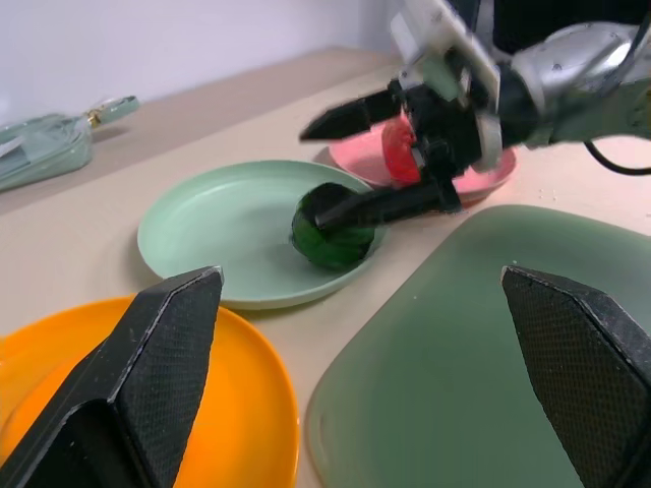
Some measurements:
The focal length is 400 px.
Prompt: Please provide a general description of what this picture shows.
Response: A robotic arm with a black gripper reaches over a table holding several colourful plates and round objects, while the dark jaws of another gripper appear in the foreground.

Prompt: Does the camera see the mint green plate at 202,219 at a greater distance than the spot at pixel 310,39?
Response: No.

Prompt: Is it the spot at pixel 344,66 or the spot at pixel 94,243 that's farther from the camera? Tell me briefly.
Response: The spot at pixel 344,66 is the more distant one.

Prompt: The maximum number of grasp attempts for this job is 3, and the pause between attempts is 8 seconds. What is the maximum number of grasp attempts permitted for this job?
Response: The maximum number of grasp attempts is 3.

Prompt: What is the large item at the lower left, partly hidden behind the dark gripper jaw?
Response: An orange plate

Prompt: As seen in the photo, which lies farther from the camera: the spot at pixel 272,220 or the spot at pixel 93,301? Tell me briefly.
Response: I think the spot at pixel 272,220.

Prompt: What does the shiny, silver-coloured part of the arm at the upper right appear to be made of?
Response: Metal

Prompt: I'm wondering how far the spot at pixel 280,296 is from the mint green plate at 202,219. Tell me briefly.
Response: I get 136 millimeters.

